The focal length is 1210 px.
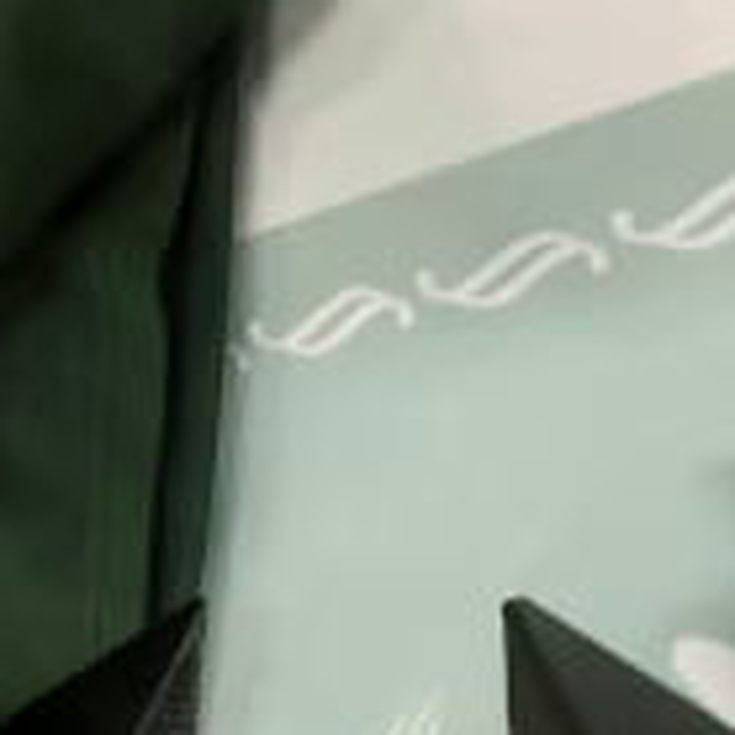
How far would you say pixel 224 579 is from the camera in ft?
0.861

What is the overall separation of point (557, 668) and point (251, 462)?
0.329 feet

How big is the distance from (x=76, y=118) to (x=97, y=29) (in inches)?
0.70

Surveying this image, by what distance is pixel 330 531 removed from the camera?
247 millimetres

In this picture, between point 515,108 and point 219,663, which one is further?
point 219,663

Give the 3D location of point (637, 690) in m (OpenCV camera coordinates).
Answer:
(0.035, 0.042, 0.156)

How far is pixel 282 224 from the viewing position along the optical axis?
224mm

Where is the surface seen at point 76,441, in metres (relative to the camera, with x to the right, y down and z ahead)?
(-0.061, 0.016, 0.254)

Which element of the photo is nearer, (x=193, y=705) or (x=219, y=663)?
(x=193, y=705)

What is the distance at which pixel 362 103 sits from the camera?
209 mm

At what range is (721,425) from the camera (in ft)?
0.673

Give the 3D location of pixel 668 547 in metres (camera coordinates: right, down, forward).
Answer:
(0.054, 0.032, 0.217)

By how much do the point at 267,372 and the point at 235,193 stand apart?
3.6 cm

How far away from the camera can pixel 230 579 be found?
10.38 inches

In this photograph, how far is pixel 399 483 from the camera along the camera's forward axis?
0.773 ft

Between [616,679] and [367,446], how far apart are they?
0.285 feet

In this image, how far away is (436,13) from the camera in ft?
0.651

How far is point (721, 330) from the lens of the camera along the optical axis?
199 mm

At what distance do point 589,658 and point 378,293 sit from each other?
0.268 feet

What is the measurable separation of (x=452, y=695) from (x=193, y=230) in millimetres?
109
